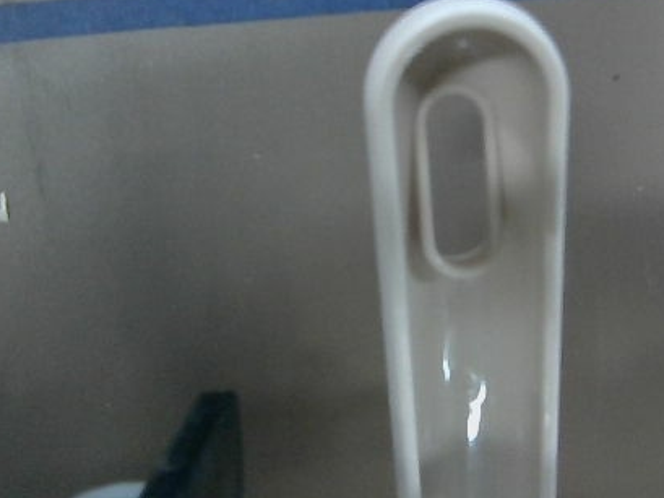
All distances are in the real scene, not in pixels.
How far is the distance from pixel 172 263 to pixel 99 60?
0.058 metres

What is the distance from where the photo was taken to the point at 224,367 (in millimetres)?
220

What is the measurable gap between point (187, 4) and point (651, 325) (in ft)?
0.519

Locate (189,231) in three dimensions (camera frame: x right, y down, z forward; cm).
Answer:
(-3.9, -0.5, 21.4)

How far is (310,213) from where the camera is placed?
8.35 inches

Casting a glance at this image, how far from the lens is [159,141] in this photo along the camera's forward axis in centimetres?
21.0

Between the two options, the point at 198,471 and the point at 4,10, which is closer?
the point at 198,471

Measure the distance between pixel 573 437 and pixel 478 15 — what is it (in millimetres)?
125

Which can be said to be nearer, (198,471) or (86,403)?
(198,471)

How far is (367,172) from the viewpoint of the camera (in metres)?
0.210

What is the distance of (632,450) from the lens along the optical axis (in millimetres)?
220

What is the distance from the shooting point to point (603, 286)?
0.213m

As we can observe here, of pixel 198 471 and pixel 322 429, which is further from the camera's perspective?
pixel 322 429

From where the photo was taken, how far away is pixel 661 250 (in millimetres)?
211

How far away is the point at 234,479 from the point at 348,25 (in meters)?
0.121

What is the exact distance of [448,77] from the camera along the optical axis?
0.204 metres

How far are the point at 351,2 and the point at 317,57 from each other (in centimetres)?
1.7

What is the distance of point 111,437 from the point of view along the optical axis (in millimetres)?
224

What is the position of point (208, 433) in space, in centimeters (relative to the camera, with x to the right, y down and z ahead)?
(-2.0, 3.0, 12.8)

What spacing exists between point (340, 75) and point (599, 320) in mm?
102

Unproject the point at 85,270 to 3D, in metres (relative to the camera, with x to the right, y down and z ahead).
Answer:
(-0.067, 0.006, 0.216)
